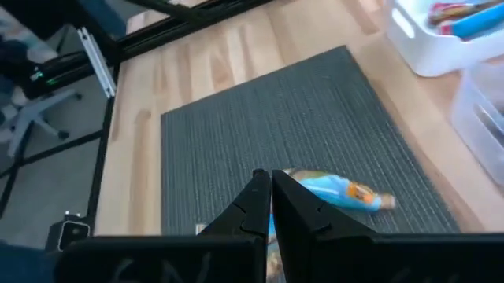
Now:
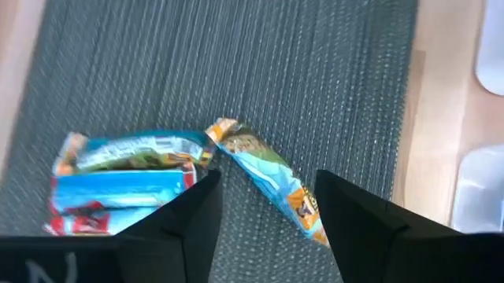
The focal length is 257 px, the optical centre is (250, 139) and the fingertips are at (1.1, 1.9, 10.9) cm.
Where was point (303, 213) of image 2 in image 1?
[362, 196]
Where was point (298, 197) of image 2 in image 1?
[352, 189]
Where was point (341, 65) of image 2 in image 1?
[334, 111]
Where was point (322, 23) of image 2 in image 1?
[311, 99]
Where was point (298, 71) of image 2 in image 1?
[311, 127]
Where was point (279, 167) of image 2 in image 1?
[329, 177]
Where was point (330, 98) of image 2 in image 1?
[339, 130]
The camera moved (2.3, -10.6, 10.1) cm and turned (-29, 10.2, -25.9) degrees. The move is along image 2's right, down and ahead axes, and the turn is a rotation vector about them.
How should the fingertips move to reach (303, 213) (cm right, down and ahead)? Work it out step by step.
Same point in image 1: (362, 196)
Lens distortion: small
Corrected for the turn = (362, 196) rotated by (29, -10.2, 25.9) degrees = (305, 99)
Disparity in y = 99 - 213 = -114 px
Pixels from centre = 99 - 139 = -40 px
Depth = (focal length × move down - pixels from centre × move ahead) / disparity = (257 × (-10.6) - (-40) × 10.1) / (-114) = (-2724.2 - (-404)) / (-114) = -2320.2 / (-114) = 20.4 cm
Right of the camera = (x - centre x) × depth / focal length = (303 - 250) × 20.4 / 257 = 4.2 cm
Down from the camera = (y - centre y) × depth / focal length = (213 - 139) × 20.4 / 257 = 5.9 cm
Offset = (right, down, depth) - fingertips = (4.2, 5.9, 20.4) - (1.1, 1.9, 10.9) = (3.1, 4.0, 9.5) cm
Between the fingers? no
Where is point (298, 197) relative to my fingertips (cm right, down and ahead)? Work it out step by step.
Same point in image 1: (352, 189)
Lens distortion: small
Corrected for the turn = (352, 189) rotated by (29, -10.2, 25.9) degrees = (301, 89)
Disparity in y = 89 - 197 = -108 px
Pixels from centre = 89 - 139 = -50 px
Depth = (focal length × move down - pixels from centre × move ahead) / disparity = (257 × (-10.6) - (-50) × 10.1) / (-108) = (-2724.2 - (-505)) / (-108) = -2219.2 / (-108) = 20.5 cm
Right of the camera = (x - centre x) × depth / focal length = (298 - 250) × 20.5 / 257 = 3.8 cm
Down from the camera = (y - centre y) × depth / focal length = (197 - 139) × 20.5 / 257 = 4.6 cm
Offset = (right, down, depth) - fingertips = (3.8, 4.6, 20.5) - (1.1, 1.9, 10.9) = (2.7, 2.7, 9.6) cm
Between the fingers? no
